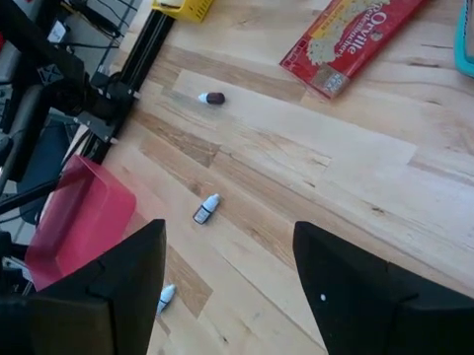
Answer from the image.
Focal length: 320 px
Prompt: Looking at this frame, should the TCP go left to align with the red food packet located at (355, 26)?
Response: Nope.

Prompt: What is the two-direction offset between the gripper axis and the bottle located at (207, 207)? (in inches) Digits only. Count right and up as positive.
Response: (-0.1, -5.4)

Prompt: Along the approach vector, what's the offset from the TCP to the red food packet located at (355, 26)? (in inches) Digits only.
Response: 12.6

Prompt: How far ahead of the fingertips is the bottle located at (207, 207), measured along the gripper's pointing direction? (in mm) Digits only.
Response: 309

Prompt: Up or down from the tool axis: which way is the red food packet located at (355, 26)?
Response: up

